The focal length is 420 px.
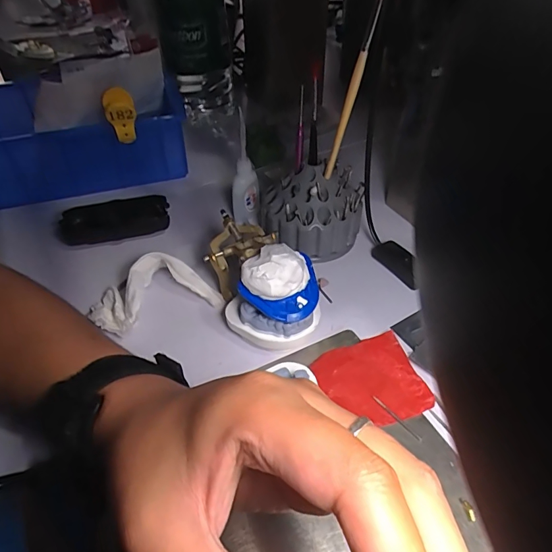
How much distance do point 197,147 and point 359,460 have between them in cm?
57.6

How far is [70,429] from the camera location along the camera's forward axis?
0.665ft

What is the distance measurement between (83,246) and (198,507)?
0.378 metres

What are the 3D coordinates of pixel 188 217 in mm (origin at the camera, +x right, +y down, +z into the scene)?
(-106, -71, 504)

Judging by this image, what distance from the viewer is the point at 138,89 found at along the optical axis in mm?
530

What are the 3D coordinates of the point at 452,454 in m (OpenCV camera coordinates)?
(0.122, 0.123, 0.287)

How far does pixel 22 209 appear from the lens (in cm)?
50.0

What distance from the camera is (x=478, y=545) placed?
0.808 ft

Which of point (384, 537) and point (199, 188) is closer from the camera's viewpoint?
point (384, 537)

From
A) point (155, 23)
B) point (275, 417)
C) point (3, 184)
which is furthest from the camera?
point (155, 23)

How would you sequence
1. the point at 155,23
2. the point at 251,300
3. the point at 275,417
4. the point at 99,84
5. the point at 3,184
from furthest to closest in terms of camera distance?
the point at 155,23, the point at 3,184, the point at 99,84, the point at 251,300, the point at 275,417

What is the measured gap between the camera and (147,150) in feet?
1.681

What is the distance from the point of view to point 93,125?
1.566 feet

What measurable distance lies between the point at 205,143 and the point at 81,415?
1.664ft

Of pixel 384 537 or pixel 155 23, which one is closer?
pixel 384 537

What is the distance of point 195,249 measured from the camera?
0.452 metres

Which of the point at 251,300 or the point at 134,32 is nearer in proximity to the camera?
the point at 251,300

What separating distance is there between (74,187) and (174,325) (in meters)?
0.245

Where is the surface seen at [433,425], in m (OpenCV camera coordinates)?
(0.116, 0.110, 0.305)

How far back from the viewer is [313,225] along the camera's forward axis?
0.522 m

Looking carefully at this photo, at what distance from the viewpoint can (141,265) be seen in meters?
0.377

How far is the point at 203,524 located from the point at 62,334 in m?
0.166

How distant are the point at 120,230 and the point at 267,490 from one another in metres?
0.345
